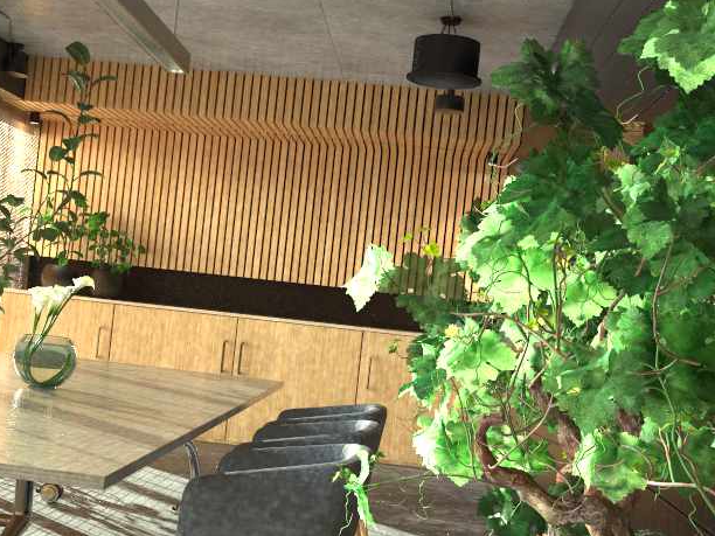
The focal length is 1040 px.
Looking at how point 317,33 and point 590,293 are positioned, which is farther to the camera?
point 317,33

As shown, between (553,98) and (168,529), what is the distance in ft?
18.2

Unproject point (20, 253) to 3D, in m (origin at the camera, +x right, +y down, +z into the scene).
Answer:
(-2.74, -0.11, 8.29)

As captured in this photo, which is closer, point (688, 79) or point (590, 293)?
point (688, 79)

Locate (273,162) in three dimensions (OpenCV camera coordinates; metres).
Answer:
(-0.86, -1.08, 10.66)

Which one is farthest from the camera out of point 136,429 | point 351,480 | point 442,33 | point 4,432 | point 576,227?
point 442,33

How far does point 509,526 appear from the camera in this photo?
7.65 ft

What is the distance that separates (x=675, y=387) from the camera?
117cm

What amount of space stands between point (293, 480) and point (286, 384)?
254 inches

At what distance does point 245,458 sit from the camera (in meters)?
4.14

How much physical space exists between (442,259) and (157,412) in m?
3.34

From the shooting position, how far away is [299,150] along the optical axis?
34.9 feet

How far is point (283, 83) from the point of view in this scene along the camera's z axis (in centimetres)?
954

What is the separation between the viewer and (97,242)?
34.1 ft

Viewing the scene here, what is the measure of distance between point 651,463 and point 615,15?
398 centimetres

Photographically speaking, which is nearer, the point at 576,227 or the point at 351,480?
the point at 576,227

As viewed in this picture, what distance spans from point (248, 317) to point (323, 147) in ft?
6.42

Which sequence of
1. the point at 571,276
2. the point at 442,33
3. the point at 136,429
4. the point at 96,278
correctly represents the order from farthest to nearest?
the point at 96,278, the point at 442,33, the point at 136,429, the point at 571,276

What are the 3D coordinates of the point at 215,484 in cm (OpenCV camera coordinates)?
(-48, 74, 350)

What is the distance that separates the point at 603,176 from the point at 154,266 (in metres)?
9.78

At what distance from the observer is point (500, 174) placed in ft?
34.7

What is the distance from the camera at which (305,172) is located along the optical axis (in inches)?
419

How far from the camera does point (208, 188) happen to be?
10.7 meters
